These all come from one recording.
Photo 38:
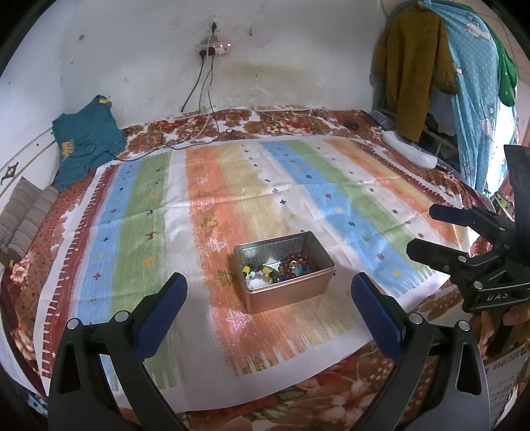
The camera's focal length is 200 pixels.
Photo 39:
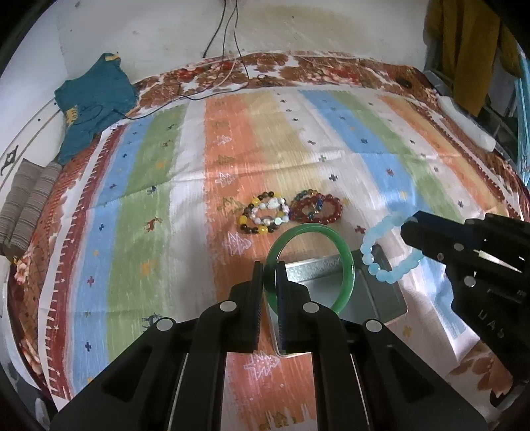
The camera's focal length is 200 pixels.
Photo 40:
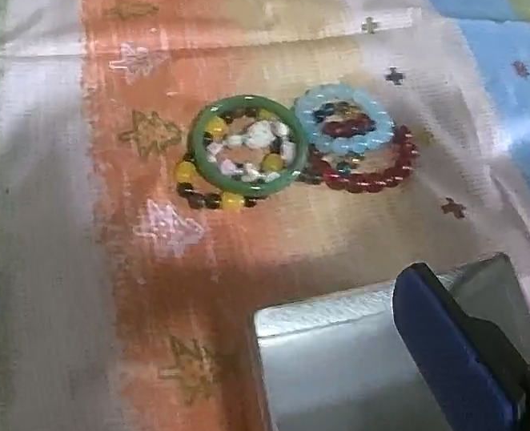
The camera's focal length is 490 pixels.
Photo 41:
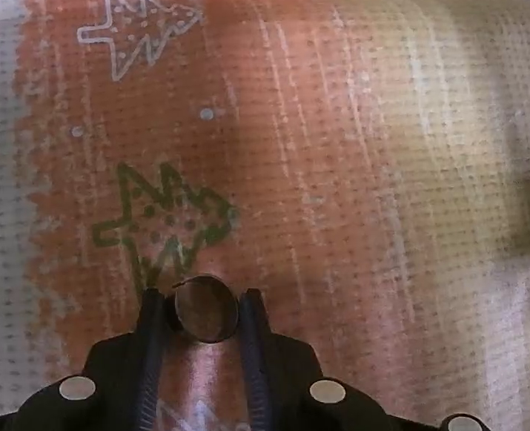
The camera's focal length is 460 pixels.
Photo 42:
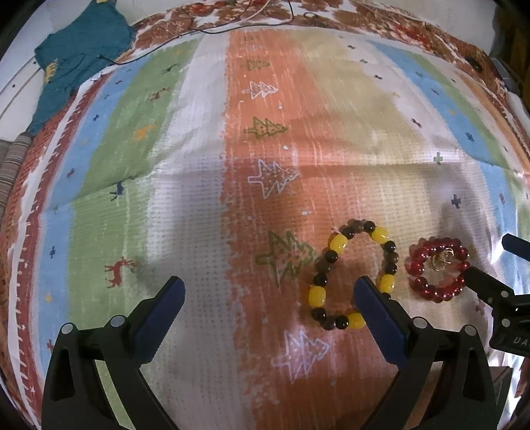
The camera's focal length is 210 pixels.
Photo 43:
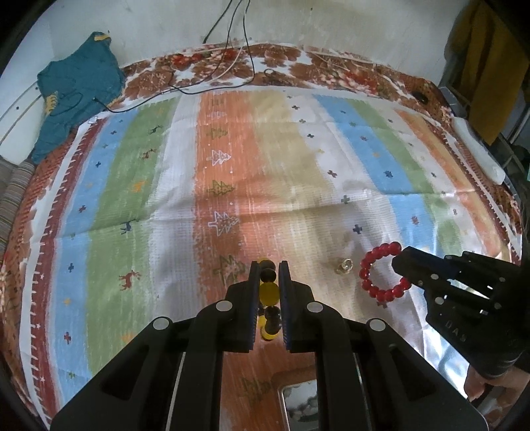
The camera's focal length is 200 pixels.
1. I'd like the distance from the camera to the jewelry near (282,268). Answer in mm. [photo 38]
363 mm
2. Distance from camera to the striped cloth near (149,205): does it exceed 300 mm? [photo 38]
yes
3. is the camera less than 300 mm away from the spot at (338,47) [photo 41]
yes
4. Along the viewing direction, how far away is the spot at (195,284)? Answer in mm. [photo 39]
249 mm
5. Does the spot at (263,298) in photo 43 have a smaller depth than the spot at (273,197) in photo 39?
yes
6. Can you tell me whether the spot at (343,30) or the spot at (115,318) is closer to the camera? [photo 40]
the spot at (115,318)
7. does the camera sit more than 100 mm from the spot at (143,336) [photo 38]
no
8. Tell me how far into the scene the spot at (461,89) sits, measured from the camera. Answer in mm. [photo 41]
149 mm
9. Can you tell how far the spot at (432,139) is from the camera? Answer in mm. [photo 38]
886 mm
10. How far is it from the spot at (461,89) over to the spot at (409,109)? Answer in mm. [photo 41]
25 mm
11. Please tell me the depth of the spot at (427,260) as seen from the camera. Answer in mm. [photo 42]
138 mm
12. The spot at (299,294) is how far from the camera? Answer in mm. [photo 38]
302 mm
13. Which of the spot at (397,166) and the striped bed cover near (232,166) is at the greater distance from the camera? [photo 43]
the spot at (397,166)
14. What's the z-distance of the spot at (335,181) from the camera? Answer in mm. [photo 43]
334 mm
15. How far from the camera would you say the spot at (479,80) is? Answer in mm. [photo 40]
380 mm
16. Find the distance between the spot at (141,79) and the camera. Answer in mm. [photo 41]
135 mm
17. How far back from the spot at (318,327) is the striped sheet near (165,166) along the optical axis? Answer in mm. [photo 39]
326 mm
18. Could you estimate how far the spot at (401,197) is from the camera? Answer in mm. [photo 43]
333 mm
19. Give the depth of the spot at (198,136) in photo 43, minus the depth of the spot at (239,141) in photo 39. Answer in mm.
-66 mm
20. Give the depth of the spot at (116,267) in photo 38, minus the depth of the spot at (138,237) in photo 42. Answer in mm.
174 mm
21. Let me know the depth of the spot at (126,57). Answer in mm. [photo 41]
136 mm
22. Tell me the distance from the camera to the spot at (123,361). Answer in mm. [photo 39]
40 mm
